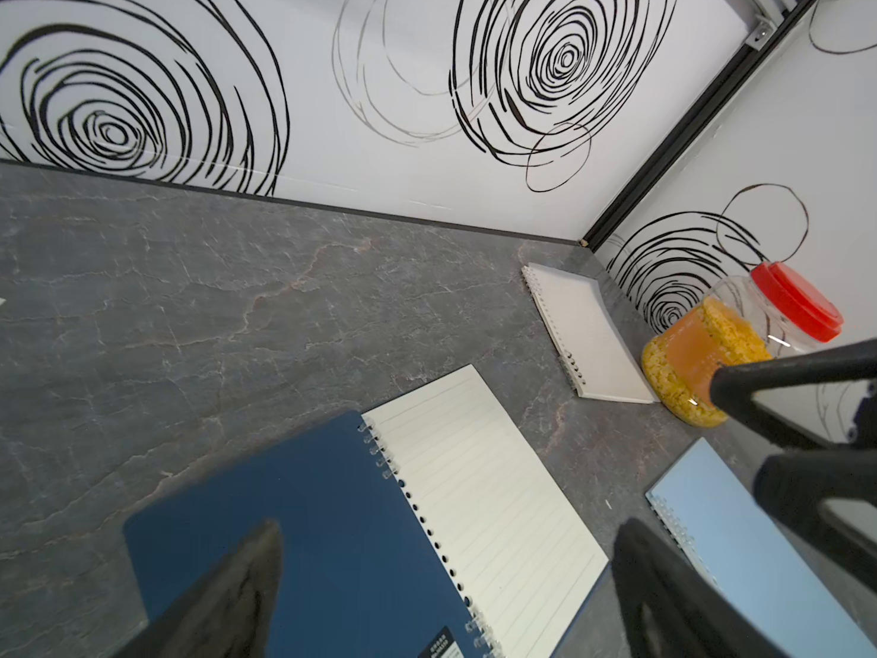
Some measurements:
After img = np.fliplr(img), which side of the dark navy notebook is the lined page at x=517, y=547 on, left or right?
left
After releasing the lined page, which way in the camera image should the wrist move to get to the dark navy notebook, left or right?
left
